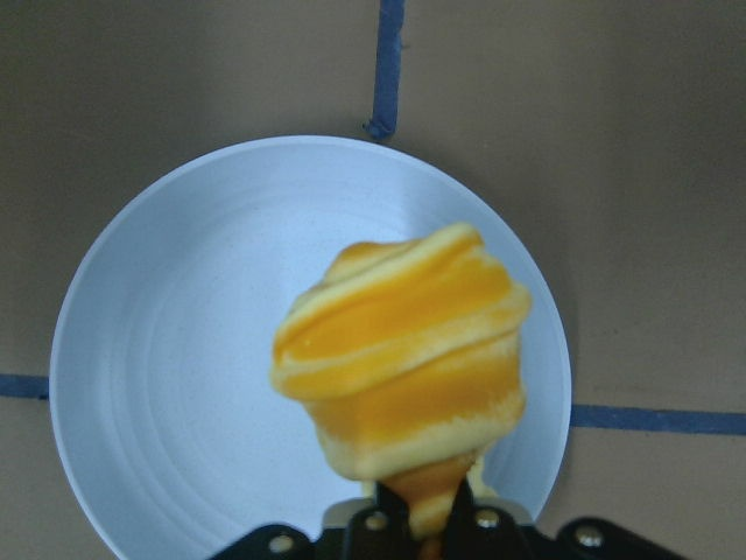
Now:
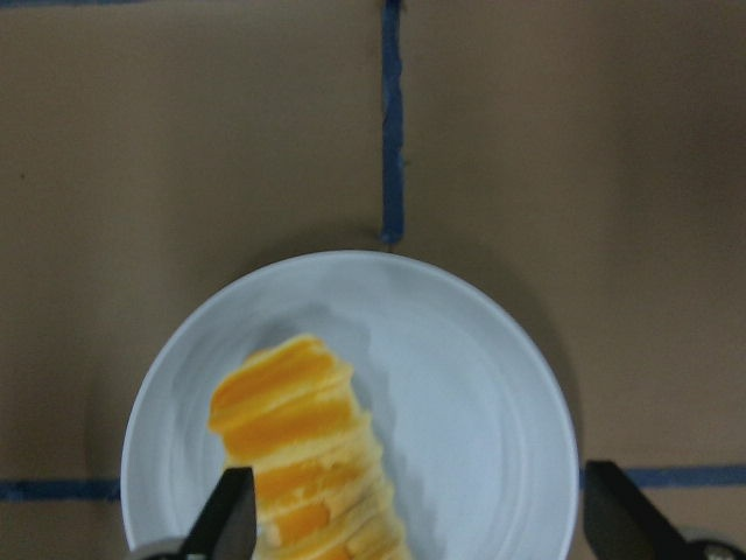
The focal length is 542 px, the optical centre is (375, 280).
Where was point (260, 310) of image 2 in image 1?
[225, 197]
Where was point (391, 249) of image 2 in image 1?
[378, 142]
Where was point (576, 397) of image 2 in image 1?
[572, 326]
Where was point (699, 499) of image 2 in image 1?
[695, 448]
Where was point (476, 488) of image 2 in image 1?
hidden
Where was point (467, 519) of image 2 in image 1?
hidden
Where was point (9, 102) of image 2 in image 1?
out of view
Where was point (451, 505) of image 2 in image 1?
hidden
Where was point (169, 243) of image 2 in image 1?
[127, 116]
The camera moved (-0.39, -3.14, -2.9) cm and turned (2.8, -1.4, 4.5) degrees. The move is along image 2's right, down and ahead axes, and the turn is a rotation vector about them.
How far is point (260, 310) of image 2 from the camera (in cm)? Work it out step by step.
Same point in image 1: (225, 197)
Lens distortion: small
Corrected for the turn = (225, 197) rotated by (-2.8, 1.4, -4.5) degrees = (235, 236)
Disparity in y = 236 - 310 = -74 px
Pixels from centre = 236 - 280 = -44 px
Depth = (focal length × move down - pixels from centre × move ahead) / disparity = (542 × (-3.14) - (-44) × (-2.9)) / (-74) = (-1701.88 - 127.6) / (-74) = -1829.48 / (-74) = 24.7 cm
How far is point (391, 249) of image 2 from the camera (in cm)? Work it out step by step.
Same point in image 1: (378, 142)
Lens distortion: small
Corrected for the turn = (378, 142) rotated by (-2.8, 1.4, -4.5) degrees = (381, 170)
Disparity in y = 170 - 249 = -79 px
Pixels from centre = 170 - 280 = -110 px
Depth = (focal length × move down - pixels from centre × move ahead) / disparity = (542 × (-3.14) - (-110) × (-2.9)) / (-79) = (-1701.88 - 319) / (-79) = -2020.88 / (-79) = 25.6 cm
